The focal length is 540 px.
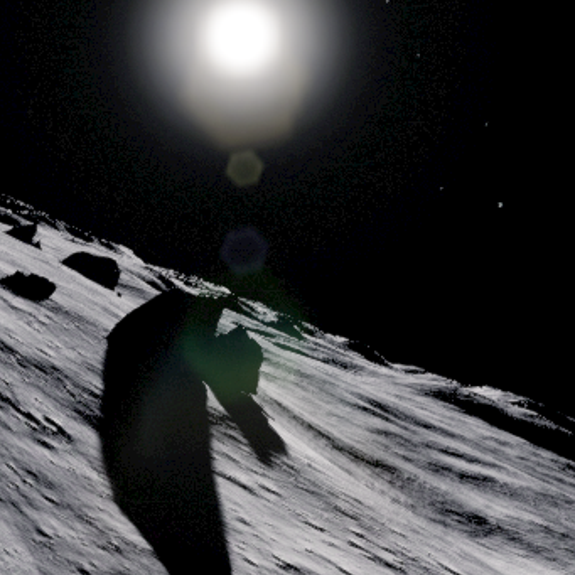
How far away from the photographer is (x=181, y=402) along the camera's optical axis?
1290 inches

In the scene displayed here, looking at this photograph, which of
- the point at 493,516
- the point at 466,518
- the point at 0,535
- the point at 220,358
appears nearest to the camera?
the point at 0,535

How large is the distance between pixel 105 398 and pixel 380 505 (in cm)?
1891

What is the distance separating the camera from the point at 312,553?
21.2m

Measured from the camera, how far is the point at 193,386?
38.5m

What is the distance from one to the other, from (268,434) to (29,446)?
23.5 meters

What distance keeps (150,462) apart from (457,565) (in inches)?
697

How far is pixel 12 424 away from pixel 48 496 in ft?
11.8

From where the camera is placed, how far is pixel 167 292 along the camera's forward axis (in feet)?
141

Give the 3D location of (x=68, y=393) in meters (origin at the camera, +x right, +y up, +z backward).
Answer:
(-9.30, -4.31, -22.87)

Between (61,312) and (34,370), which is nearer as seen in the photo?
(34,370)

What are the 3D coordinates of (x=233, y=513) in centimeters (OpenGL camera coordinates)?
(-211, -798, -2099)

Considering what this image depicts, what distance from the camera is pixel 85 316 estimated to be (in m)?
42.1

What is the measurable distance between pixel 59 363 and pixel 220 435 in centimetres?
950

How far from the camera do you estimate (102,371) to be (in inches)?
1146

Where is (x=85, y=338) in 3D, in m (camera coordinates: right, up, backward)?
(-12.94, -3.03, -34.04)

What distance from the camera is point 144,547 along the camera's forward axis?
15266mm

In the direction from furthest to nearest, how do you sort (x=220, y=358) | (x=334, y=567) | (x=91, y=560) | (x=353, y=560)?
(x=220, y=358) > (x=353, y=560) > (x=334, y=567) > (x=91, y=560)

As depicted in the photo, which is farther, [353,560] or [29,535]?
[353,560]

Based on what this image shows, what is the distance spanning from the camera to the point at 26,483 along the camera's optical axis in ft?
47.9

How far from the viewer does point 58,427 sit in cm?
1912

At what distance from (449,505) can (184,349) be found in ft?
194

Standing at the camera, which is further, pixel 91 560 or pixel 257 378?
pixel 257 378
